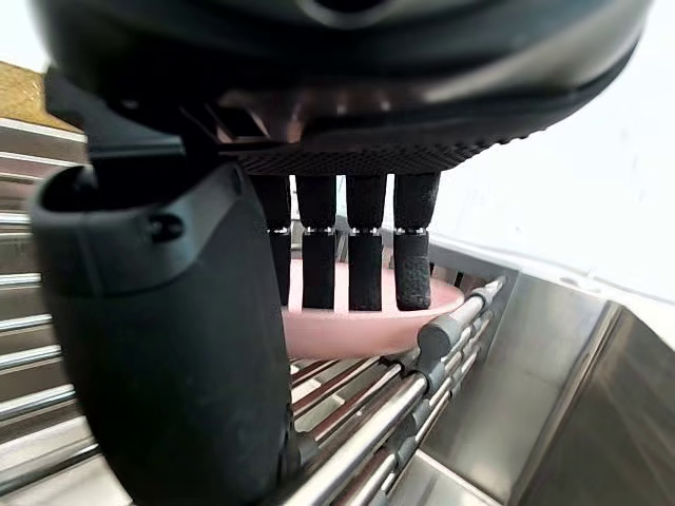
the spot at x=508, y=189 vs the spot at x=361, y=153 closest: spot at x=361, y=153
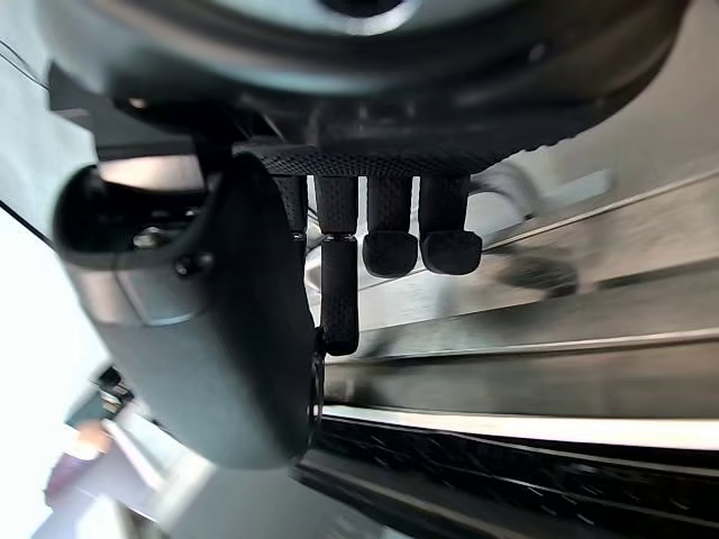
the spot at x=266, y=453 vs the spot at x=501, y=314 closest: spot at x=266, y=453
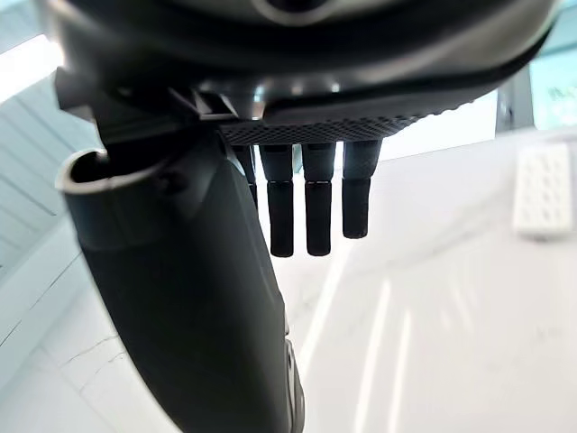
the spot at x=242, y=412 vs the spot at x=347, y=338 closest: spot at x=242, y=412
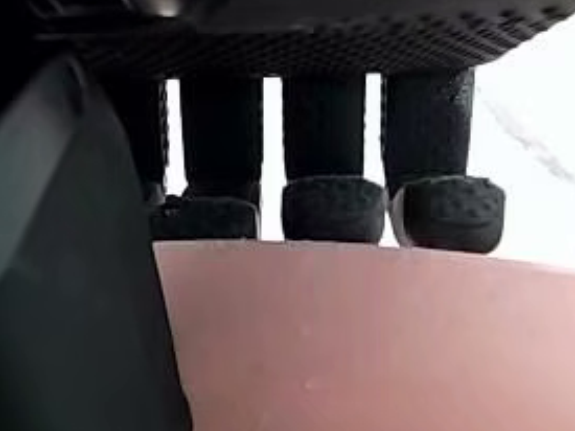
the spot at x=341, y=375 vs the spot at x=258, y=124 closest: spot at x=341, y=375
